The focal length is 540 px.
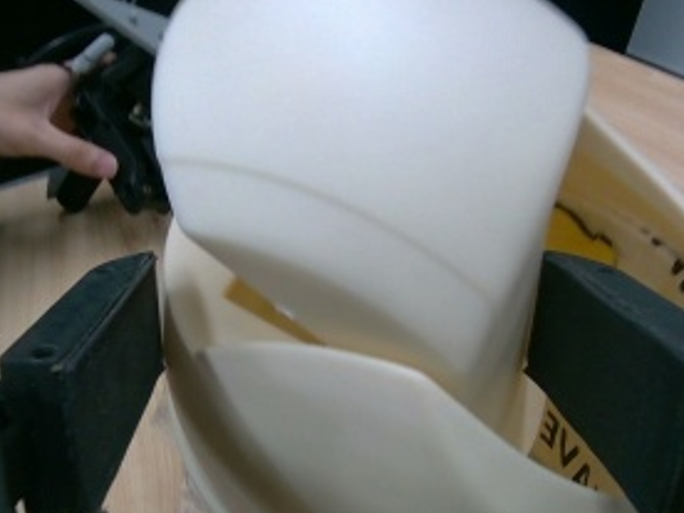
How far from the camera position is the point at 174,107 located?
90 mm

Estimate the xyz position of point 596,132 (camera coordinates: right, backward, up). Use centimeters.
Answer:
(6.4, -14.0, 3.1)

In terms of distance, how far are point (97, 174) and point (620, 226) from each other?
0.964 feet

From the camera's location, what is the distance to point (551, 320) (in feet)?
0.302

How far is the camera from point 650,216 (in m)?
0.143

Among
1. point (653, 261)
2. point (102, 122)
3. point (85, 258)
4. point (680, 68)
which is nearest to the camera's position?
point (653, 261)

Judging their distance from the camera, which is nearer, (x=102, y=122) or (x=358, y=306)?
(x=358, y=306)

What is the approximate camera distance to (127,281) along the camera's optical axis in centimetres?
8.1

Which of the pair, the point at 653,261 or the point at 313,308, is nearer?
the point at 313,308

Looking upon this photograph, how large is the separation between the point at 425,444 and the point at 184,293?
0.043 m

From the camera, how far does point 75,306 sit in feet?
0.241

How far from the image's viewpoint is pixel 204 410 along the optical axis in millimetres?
79

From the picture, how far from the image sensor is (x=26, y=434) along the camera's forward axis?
6.0cm

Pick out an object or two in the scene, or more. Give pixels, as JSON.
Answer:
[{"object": "lid", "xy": [372, 140]}]

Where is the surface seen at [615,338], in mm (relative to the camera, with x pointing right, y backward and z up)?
(38, -78, -11)

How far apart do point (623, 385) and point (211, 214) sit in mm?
65

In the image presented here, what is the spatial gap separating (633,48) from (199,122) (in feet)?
6.077

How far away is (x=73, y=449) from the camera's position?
0.203ft
